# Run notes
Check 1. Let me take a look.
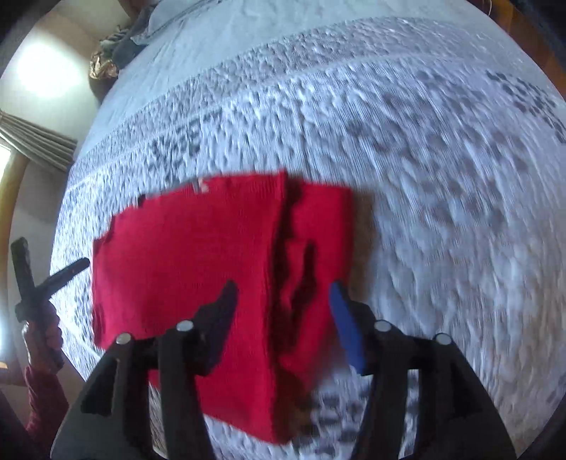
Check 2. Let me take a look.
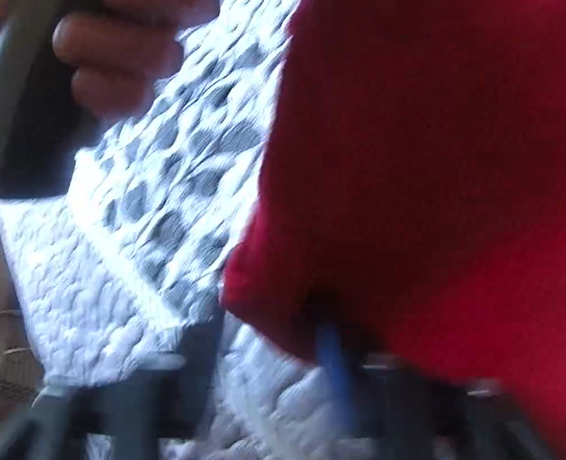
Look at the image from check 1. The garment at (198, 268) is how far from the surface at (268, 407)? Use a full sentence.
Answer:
distance from the surface at (268, 407) to the garment at (198, 268) is roughly 16.7 centimetres
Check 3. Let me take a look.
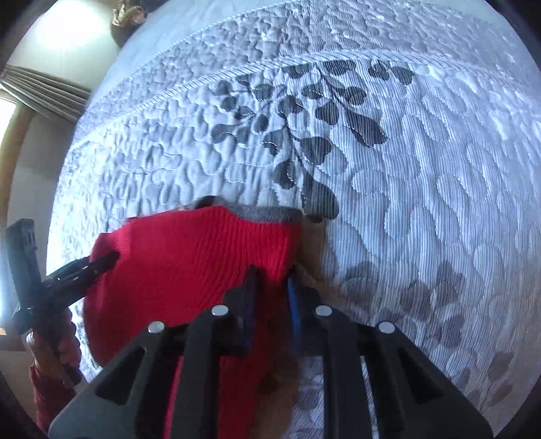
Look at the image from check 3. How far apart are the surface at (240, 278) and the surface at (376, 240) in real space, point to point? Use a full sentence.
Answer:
The distance from the surface at (240, 278) to the surface at (376, 240) is 8.2 centimetres.
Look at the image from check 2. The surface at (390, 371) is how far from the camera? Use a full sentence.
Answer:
The surface at (390, 371) sits 7.2 centimetres from the camera.
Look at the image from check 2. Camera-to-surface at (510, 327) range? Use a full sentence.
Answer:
The depth at the surface at (510, 327) is 10.4 centimetres.
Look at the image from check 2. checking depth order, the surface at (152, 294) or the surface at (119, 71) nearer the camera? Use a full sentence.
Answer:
In the depth comparison of the surface at (152, 294) and the surface at (119, 71), the closer one is the surface at (119, 71).
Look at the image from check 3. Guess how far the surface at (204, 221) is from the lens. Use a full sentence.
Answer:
The camera's distance to the surface at (204, 221) comes out to 14.1 centimetres.
